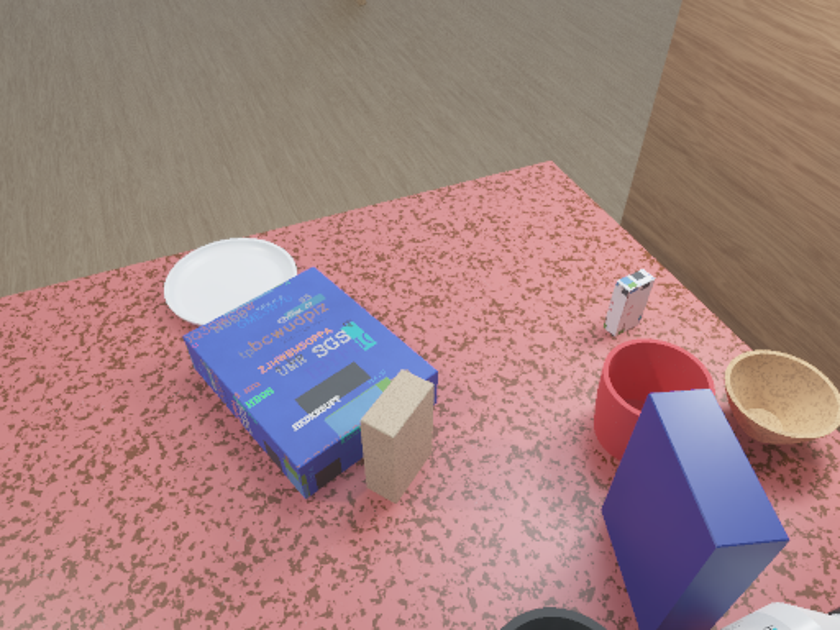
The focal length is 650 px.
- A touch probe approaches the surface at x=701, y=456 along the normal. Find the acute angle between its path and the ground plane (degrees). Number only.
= 90
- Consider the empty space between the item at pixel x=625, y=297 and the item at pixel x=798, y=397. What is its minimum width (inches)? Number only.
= 3.8
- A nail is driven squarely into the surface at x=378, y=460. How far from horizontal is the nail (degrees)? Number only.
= 0
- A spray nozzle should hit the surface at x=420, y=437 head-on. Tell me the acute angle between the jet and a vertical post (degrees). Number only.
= 90
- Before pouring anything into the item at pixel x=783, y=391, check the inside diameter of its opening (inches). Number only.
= 3.2
